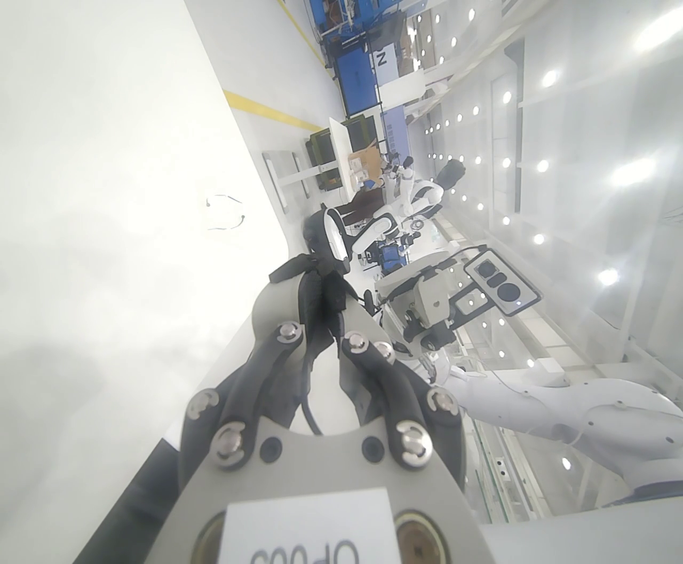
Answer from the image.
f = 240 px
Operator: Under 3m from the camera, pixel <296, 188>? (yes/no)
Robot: Yes.
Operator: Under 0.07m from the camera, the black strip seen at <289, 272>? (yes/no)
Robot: No.
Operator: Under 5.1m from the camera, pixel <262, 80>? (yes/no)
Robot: Yes.
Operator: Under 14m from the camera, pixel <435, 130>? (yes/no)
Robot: Yes.
